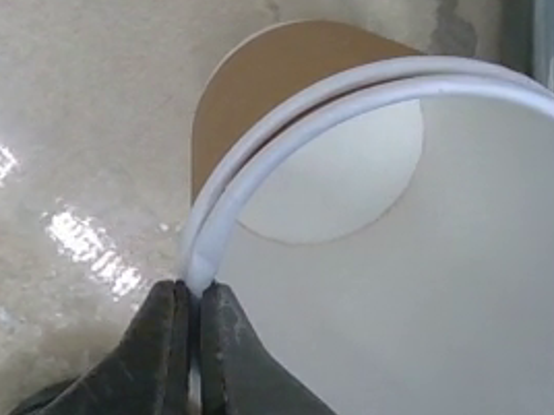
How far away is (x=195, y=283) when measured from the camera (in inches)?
5.39

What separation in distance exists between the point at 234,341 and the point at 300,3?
0.166m

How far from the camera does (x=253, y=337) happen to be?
0.113 m

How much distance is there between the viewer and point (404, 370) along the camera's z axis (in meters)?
0.184

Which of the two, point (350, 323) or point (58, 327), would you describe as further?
point (58, 327)

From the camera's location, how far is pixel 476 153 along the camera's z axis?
0.593 feet

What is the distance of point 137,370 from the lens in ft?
0.320

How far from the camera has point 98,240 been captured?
0.272 meters

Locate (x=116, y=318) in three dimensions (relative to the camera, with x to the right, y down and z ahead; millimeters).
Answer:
(-57, 39, 284)

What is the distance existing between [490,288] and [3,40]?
16.0cm

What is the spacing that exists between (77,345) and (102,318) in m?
0.014

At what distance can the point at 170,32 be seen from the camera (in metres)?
0.251

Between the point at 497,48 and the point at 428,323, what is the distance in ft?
0.386

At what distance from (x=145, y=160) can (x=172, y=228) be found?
0.085 ft

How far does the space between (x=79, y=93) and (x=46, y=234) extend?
0.164 feet

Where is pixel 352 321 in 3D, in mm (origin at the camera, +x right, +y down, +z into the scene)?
(17, 27, 193)

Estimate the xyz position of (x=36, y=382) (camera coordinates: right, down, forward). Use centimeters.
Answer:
(-8.8, 6.4, 28.9)

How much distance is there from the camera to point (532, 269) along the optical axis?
17.6 cm

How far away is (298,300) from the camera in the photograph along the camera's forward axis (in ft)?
0.644
